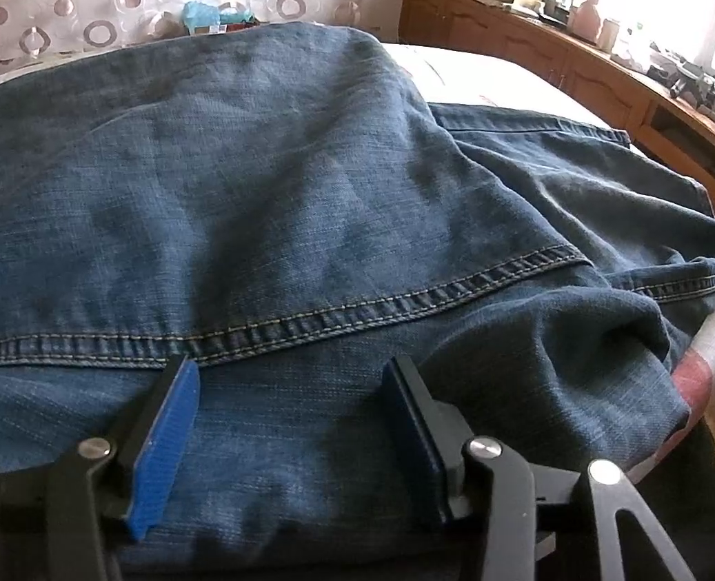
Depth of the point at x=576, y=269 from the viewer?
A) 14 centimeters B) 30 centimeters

A

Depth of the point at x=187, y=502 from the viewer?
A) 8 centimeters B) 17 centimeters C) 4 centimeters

A

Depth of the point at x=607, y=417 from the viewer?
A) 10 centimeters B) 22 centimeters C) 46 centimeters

A

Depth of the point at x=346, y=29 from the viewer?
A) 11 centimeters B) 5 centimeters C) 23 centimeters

C

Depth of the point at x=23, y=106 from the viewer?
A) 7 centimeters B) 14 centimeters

B

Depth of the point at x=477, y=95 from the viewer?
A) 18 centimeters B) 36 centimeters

B

